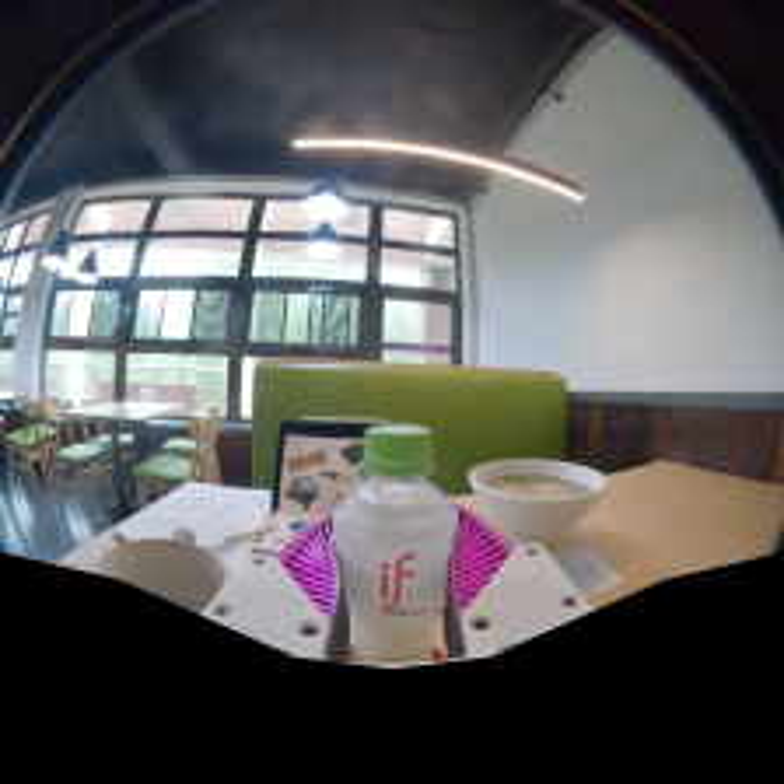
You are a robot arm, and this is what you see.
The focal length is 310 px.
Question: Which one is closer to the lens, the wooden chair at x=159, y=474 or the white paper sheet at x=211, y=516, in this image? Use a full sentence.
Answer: When the wooden chair at x=159, y=474 and the white paper sheet at x=211, y=516 are compared by distance to the camera, the closer is the white paper sheet.

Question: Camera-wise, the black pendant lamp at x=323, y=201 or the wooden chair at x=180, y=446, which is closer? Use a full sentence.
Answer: Of the wooden chair at x=180, y=446 and the black pendant lamp at x=323, y=201, the one nearer the lens is the black pendant lamp.

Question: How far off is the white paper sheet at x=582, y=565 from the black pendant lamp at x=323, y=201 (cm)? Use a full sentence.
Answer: The segment joining the black pendant lamp at x=323, y=201 and the white paper sheet at x=582, y=565 has a length of 208.5 cm.

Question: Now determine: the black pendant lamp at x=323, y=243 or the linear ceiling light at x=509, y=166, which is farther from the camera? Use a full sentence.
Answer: Between the linear ceiling light at x=509, y=166 and the black pendant lamp at x=323, y=243, the one that lies farther from the camera is the black pendant lamp.

